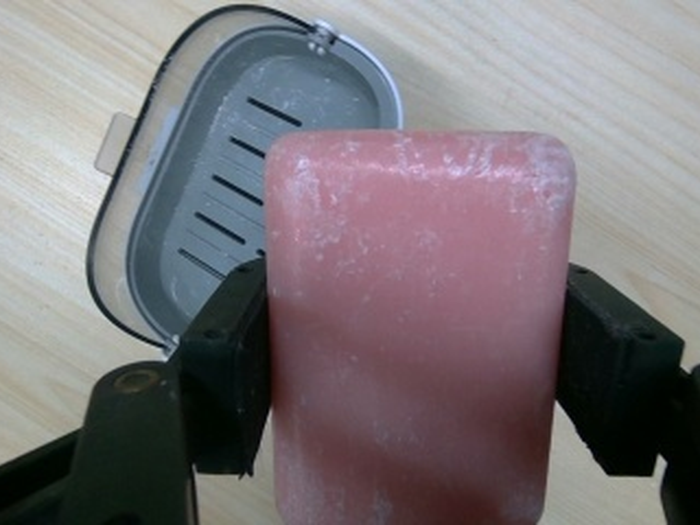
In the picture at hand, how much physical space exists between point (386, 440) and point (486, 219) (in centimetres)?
4.2

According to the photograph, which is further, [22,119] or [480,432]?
[22,119]

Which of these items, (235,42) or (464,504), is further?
(235,42)

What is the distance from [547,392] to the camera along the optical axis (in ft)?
0.26

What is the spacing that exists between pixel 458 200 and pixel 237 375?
4.3 centimetres

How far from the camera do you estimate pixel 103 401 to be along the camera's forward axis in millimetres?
65

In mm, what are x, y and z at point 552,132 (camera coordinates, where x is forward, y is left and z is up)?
(201, -87, 56)

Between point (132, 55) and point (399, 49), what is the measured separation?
118 mm

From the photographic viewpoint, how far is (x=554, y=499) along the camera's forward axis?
224mm

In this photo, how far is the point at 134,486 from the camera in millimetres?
52

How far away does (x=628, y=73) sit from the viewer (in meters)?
0.20

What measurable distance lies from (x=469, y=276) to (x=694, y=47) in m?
0.20

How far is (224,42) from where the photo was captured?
17.4 centimetres

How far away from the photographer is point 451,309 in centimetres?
7.7

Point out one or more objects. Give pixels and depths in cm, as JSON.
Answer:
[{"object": "open grey soap dish", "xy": [222, 187], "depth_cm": 18.6}]

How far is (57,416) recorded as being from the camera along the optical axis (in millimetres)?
238

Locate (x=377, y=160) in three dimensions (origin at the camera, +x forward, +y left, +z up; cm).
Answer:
(7.3, -0.4, 1.6)
